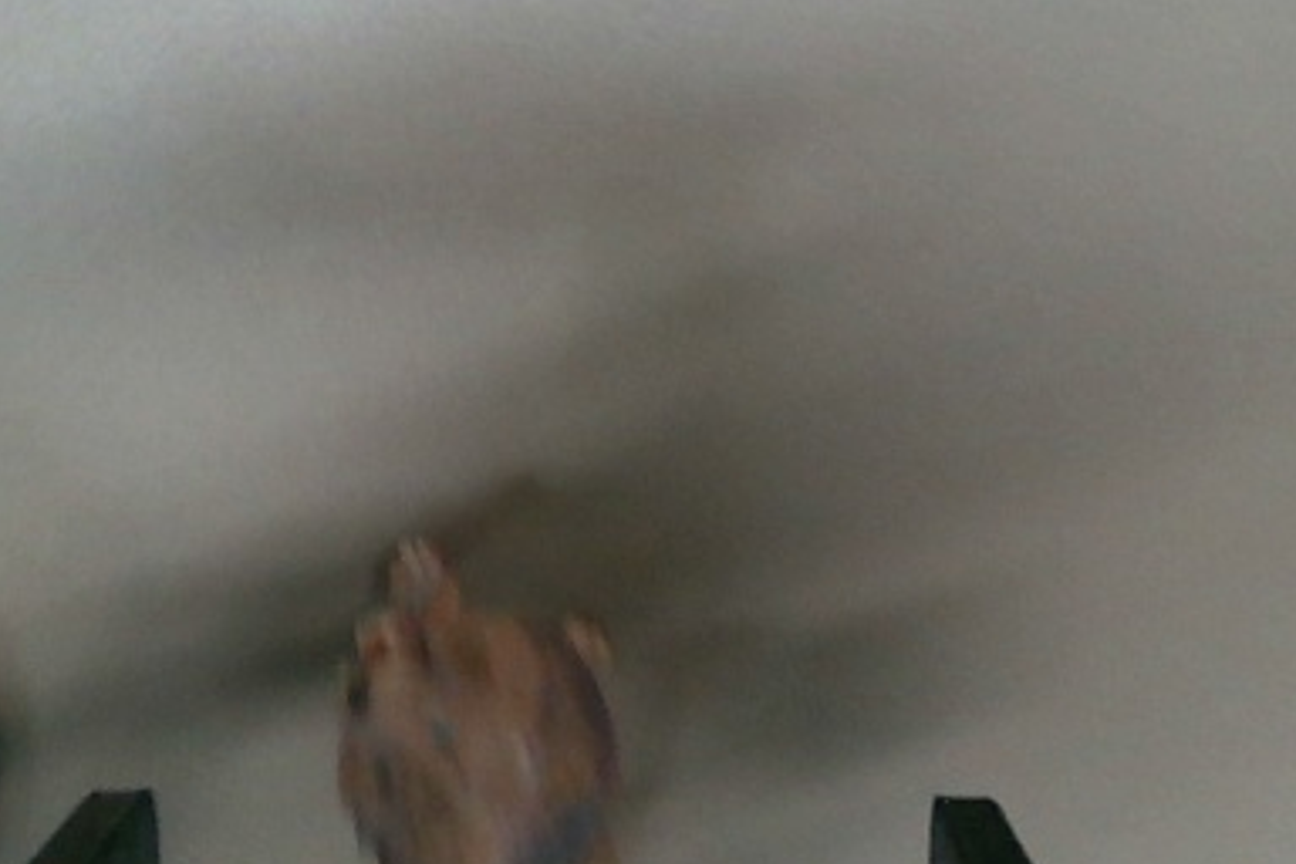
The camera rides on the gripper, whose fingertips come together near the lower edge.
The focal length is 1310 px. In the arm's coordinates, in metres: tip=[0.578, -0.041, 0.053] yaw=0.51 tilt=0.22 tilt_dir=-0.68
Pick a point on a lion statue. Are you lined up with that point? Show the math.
Lion statue: at (487, 825)
Spot straight below the gripper: (549, 826)
Offset right in the image ≈ -0.007 m
Offset up in the image ≈ 0.005 m
Image right, in the arm's axes = (cos(yaw), sin(yaw)) = (cos(0.51), sin(0.51)) = (0.873, 0.488)
Image up, in the arm's axes = (-sin(yaw), cos(yaw)) = (-0.488, 0.873)
Move = offset right * image right + offset up * image up = -0.007 * (0.873, 0.488) + 0.005 * (-0.488, 0.873) = (-0.009, 0.001) m
New position = tip + move = (0.578, -0.041) + (-0.009, 0.001) = (0.569, -0.040) m
Distance to move = sqrt((-0.009)^2 + 0.001^2) = 0.009 m
Lined up (within 0.02 m)? 0.009 < 0.02, so yes
